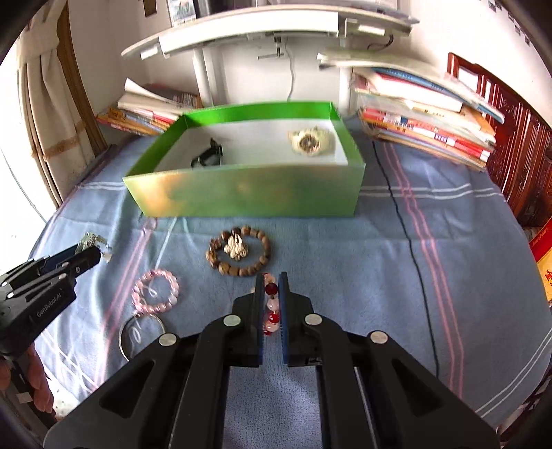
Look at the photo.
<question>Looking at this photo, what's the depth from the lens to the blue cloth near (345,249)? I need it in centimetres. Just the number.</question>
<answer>21.0</answer>
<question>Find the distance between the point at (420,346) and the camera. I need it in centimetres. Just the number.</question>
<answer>13.2</answer>
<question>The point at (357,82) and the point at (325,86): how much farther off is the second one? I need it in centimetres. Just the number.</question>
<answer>14.4</answer>
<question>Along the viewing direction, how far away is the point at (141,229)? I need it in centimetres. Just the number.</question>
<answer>25.1</answer>
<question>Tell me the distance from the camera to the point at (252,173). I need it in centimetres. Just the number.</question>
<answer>19.5</answer>
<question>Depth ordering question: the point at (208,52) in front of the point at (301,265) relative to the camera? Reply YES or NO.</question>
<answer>NO</answer>
